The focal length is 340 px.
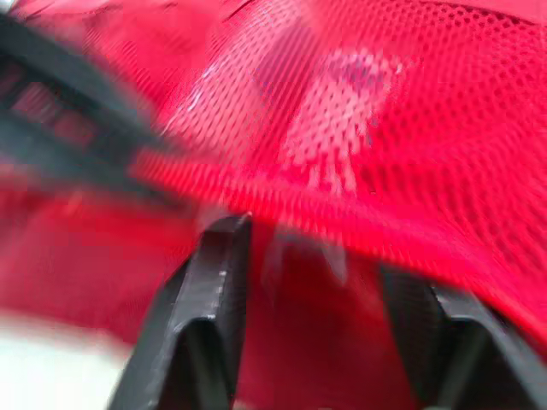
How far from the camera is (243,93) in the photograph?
12.6cm

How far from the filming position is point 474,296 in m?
0.06

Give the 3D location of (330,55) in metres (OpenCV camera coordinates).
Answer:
(0.023, -0.059, 0.129)

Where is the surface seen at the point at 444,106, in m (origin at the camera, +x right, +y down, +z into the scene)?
(0.054, -0.031, 0.102)

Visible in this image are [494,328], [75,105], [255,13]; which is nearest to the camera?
[494,328]

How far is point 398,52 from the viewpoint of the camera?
0.12m

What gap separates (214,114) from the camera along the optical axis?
12.2 centimetres

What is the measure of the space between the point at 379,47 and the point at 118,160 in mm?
103

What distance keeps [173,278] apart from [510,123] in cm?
10.0

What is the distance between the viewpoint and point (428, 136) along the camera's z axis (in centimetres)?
9.7

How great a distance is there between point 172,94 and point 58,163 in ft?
0.24

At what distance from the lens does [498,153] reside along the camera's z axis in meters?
0.09

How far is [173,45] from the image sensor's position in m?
0.15

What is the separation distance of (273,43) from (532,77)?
0.302 ft

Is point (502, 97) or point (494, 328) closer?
point (494, 328)

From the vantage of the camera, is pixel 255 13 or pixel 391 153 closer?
pixel 391 153

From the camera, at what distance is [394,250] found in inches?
2.60

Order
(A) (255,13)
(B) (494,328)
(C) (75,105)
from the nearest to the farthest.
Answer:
(B) (494,328) → (C) (75,105) → (A) (255,13)

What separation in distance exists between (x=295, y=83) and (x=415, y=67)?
0.140ft

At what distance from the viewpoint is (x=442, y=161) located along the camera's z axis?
0.290 feet

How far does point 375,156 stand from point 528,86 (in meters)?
0.05

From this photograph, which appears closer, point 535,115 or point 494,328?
point 494,328

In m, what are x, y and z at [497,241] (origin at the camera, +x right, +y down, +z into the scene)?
(0.053, 0.008, 0.076)
